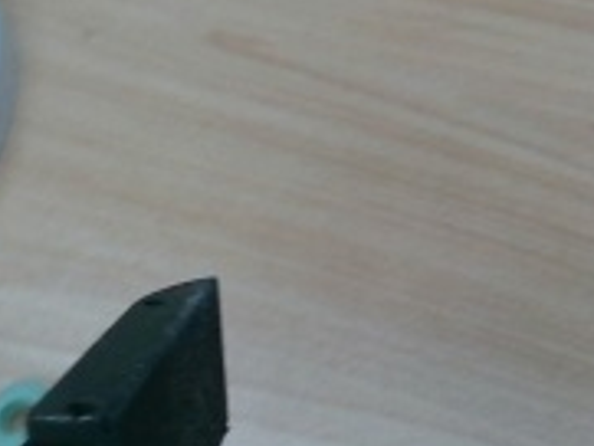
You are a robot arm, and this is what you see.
Guess how far point (480, 336) is from the lens.
Answer: ~0.162m
Range to point (63, 368)?
Answer: ~0.166m
Point (221, 73) vs point (103, 313): is the first one farther from the camera?
Answer: Yes
Give the depth of point (41, 21) relative to the camera.
Answer: ~0.229m
In this picture, how far from the camera is point (464, 280)?
Answer: ~0.170m
